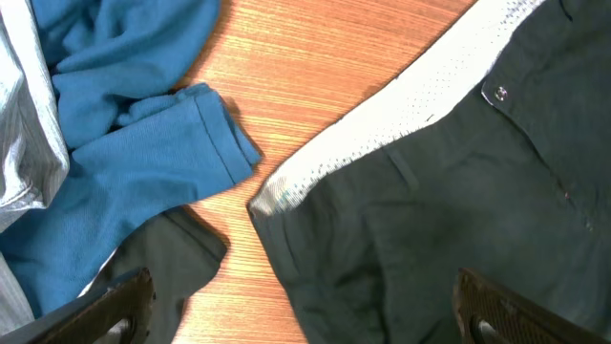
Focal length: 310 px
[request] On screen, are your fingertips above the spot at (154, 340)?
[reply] Yes
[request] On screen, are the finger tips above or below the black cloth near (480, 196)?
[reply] Below
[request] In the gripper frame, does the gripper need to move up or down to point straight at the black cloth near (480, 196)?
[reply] down
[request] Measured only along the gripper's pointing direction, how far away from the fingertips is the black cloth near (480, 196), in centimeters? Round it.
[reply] 20
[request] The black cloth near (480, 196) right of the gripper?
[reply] Yes
